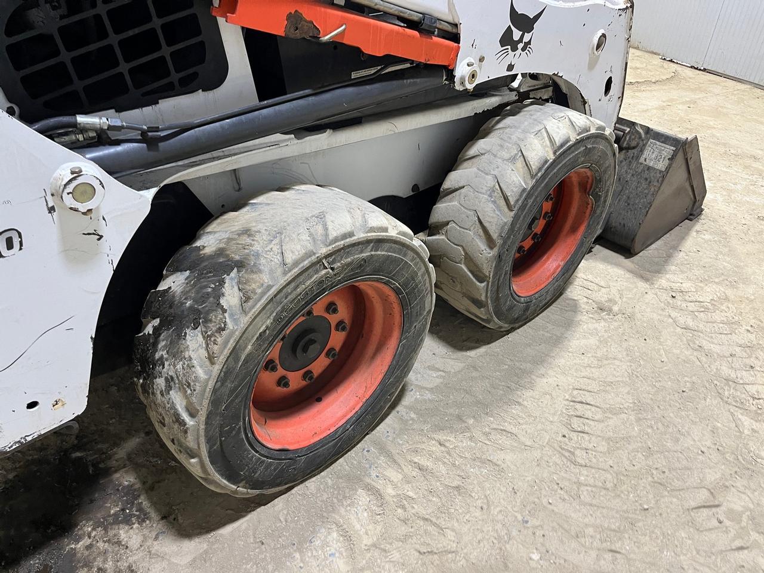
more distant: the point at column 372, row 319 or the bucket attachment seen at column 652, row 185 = bucket attachment seen at column 652, row 185
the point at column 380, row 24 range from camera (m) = 1.84
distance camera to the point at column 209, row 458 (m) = 1.78
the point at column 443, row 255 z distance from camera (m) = 2.30
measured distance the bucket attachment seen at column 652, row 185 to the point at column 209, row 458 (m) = 2.00
